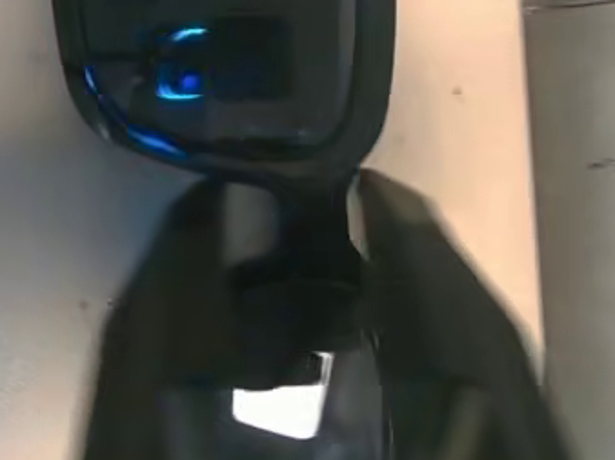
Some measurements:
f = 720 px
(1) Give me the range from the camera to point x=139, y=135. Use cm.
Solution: Depth: 11 centimetres.
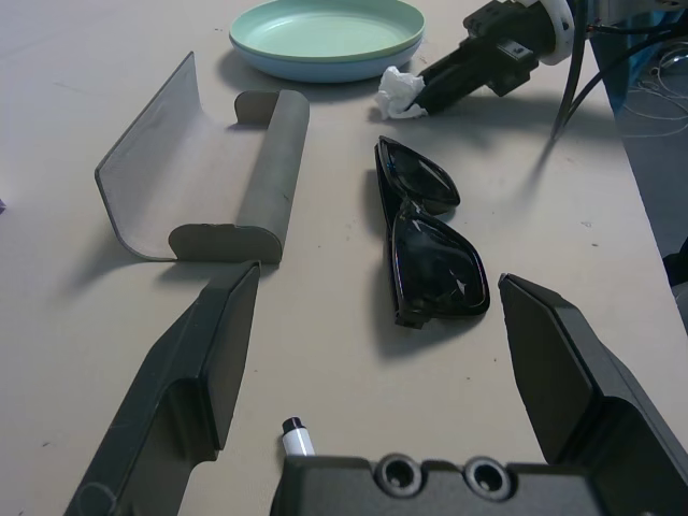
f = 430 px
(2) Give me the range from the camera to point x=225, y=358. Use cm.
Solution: Depth: 9 centimetres.
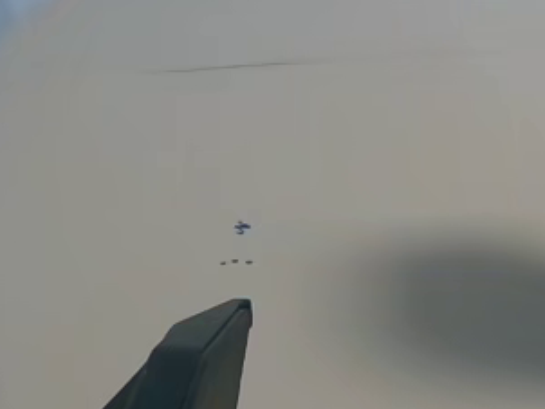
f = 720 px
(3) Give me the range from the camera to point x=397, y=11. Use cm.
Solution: Depth: 54 centimetres.
